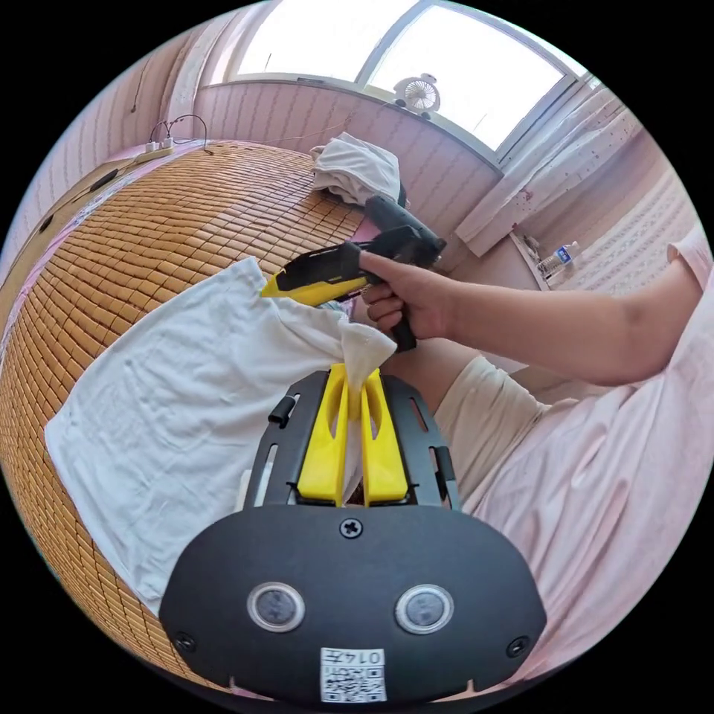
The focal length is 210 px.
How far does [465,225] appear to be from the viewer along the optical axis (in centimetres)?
100.5

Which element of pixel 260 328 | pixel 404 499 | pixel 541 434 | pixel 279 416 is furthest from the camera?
pixel 260 328

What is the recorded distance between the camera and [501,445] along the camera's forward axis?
0.175 metres

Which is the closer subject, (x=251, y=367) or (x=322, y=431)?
(x=322, y=431)

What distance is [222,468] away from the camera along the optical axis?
0.546 ft

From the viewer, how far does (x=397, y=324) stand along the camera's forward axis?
0.207m

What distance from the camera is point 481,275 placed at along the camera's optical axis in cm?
109.7

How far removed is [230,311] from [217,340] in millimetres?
44

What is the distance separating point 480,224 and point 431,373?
1221 millimetres

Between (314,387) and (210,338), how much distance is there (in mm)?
196

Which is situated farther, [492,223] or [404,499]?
[492,223]

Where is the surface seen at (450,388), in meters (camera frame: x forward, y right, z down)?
(0.210, 0.096, 0.026)

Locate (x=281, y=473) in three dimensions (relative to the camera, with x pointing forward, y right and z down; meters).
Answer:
(0.062, -0.027, 0.037)

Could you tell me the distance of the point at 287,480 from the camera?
2.39 inches

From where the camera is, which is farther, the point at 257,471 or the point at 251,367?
the point at 251,367

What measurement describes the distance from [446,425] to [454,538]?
17.0 cm

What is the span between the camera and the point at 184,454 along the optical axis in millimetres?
155

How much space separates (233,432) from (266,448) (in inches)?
6.09

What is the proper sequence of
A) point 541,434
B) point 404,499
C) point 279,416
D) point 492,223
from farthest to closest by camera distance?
point 492,223
point 541,434
point 279,416
point 404,499

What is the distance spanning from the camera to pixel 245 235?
0.293 metres

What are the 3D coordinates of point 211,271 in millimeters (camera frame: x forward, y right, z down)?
(243, -219, -137)

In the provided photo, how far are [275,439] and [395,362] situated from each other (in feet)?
0.653

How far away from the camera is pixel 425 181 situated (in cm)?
92.9
